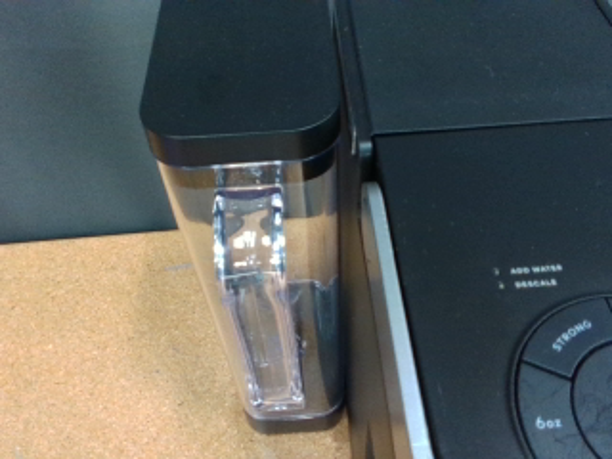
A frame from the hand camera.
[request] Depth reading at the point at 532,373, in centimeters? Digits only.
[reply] 15
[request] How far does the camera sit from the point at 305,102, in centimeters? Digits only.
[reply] 22
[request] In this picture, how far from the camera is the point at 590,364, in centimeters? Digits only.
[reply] 15
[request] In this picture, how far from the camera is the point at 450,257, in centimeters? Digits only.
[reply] 17
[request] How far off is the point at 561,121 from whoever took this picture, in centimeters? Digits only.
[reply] 21
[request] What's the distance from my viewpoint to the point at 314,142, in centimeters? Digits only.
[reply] 22
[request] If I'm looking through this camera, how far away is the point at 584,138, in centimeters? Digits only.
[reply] 21
